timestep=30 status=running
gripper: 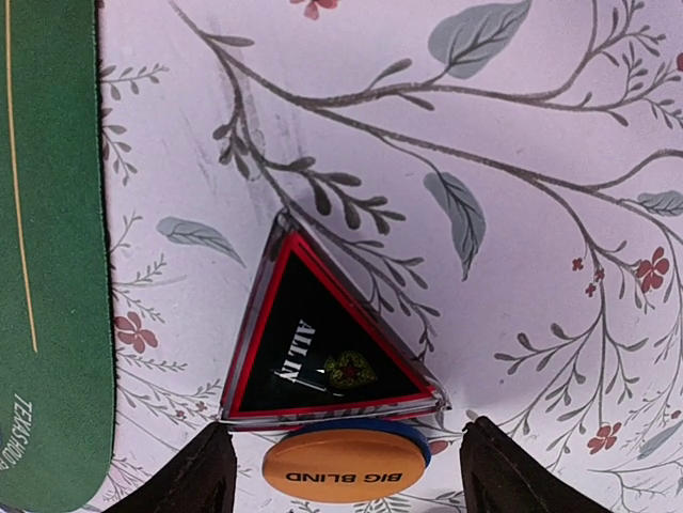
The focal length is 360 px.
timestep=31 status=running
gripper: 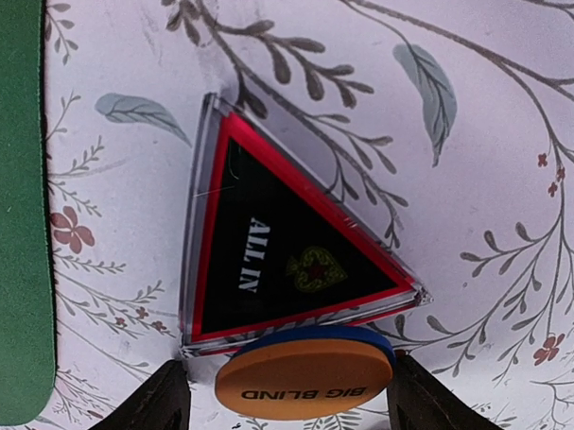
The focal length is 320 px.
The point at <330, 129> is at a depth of 2.6in.
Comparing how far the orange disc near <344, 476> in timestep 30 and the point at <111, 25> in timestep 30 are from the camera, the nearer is the point at <111, 25> in timestep 30.
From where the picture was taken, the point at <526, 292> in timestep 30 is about 3.5in away.
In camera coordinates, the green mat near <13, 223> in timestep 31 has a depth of 2.8in.
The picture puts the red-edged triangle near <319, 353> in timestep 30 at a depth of 3.5in.
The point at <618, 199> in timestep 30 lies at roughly 3.2in from the camera.
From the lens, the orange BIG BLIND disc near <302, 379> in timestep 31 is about 3.0in away.
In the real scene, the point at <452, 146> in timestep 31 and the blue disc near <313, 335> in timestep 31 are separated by 2.2in, point to point.
